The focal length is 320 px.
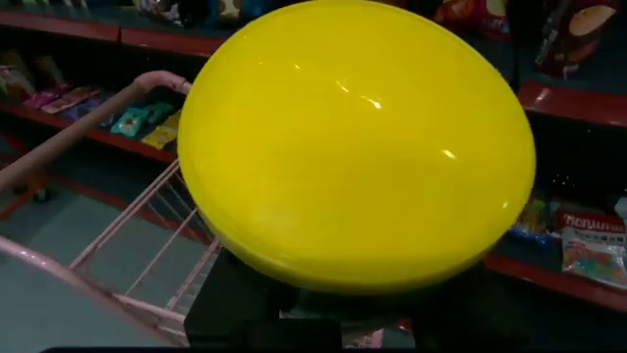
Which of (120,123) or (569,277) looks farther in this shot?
(120,123)

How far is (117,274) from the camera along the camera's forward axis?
138.8cm

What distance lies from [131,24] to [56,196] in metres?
1.29

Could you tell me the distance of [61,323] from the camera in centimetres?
121.0

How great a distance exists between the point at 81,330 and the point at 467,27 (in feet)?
5.12

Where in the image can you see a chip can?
(358,147)

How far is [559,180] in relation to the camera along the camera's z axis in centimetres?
87.8

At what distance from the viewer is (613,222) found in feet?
2.41

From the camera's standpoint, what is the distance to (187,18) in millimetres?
750

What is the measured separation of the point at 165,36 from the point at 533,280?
1040mm

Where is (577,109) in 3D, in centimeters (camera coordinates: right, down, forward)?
(39.1, -11.0, 47.3)

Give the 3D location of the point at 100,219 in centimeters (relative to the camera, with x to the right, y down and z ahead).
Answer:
(-105.6, 17.6, 156.5)

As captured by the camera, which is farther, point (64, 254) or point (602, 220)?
point (64, 254)

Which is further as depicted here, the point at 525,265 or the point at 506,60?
the point at 525,265

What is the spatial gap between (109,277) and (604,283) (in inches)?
65.54

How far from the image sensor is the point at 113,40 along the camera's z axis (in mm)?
846

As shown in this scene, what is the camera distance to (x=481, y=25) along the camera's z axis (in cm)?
61.8

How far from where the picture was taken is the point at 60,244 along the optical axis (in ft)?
4.80
